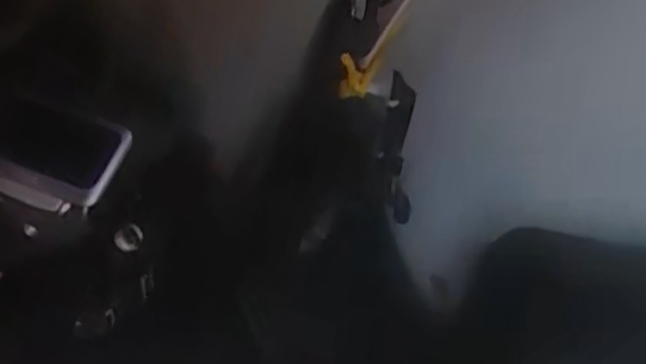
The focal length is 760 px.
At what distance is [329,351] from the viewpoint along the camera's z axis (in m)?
1.53

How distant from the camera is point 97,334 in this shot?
3.676ft

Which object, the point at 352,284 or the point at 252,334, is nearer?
the point at 352,284

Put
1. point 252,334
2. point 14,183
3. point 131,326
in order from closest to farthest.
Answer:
point 14,183 → point 131,326 → point 252,334

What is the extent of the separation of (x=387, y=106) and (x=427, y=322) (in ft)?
1.37

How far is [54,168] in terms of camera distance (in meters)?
0.89

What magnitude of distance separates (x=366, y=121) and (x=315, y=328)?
49.6 centimetres

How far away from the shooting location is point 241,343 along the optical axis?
5.381ft

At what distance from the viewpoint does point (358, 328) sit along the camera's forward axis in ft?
4.96

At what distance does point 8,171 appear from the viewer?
2.905 feet

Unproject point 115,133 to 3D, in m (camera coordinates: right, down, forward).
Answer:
(-0.244, -0.057, 0.887)

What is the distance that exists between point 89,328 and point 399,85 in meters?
0.68

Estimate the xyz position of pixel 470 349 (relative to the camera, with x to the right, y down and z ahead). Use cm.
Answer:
(26.8, 30.4, 138.1)

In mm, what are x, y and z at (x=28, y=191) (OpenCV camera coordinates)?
(-343, 11, 878)

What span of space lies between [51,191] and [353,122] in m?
0.54

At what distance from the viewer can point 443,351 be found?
4.654 feet

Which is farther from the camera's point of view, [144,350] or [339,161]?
[339,161]

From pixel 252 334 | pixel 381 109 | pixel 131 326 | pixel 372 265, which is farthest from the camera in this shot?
pixel 252 334

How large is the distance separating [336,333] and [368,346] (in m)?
0.07

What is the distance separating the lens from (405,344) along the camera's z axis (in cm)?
144.7

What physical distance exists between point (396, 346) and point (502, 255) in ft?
0.88

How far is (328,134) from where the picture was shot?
1.43 m

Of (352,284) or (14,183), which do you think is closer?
(14,183)
